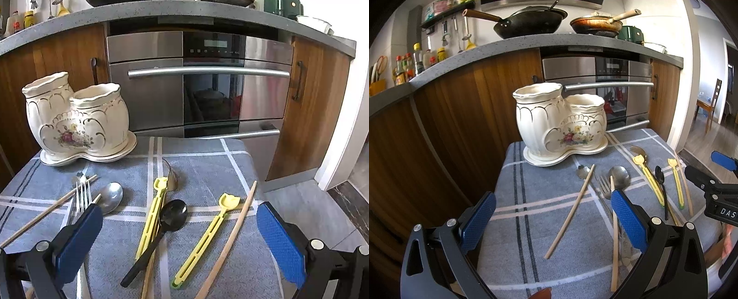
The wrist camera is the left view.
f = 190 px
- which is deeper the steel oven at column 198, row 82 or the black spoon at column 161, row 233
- The steel oven is the farther one.
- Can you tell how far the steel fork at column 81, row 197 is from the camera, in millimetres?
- 235 millimetres.
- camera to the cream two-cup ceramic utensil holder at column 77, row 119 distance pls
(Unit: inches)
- It's roughly 9.5 inches from the lens.
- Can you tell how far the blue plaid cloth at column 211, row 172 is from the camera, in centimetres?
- Depth: 28.2 centimetres.
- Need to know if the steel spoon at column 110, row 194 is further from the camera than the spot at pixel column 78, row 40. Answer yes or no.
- No
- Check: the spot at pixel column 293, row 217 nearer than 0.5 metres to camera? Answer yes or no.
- No
